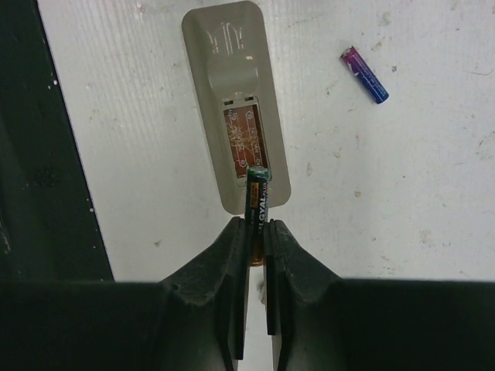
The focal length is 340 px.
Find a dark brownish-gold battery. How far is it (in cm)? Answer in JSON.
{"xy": [257, 171], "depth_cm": 13.8}
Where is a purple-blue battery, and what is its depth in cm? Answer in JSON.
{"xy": [360, 69], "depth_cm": 22.3}
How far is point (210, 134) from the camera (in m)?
0.216
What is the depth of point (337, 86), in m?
0.234
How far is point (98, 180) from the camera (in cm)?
23.1
